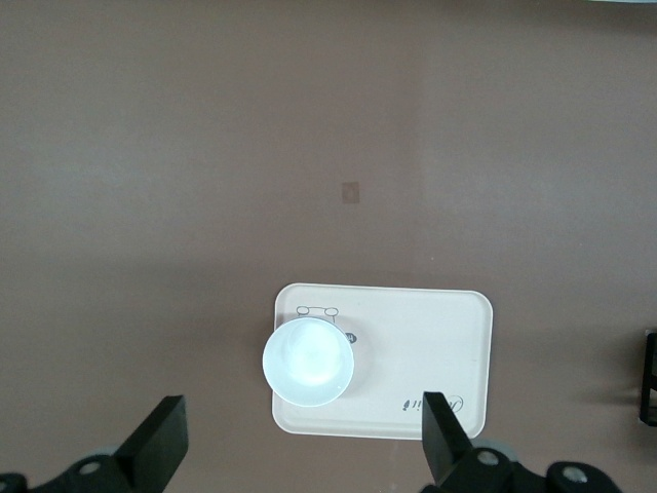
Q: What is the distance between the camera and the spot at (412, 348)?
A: Estimated at 56.8 cm.
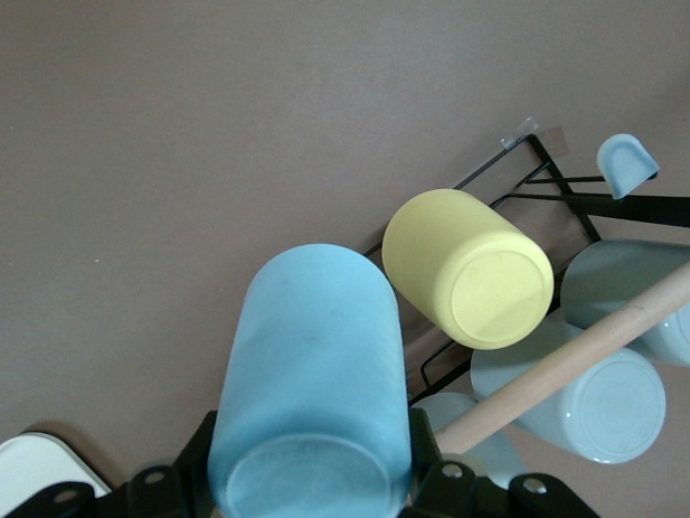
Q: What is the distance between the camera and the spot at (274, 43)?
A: Estimated at 32.0 cm.
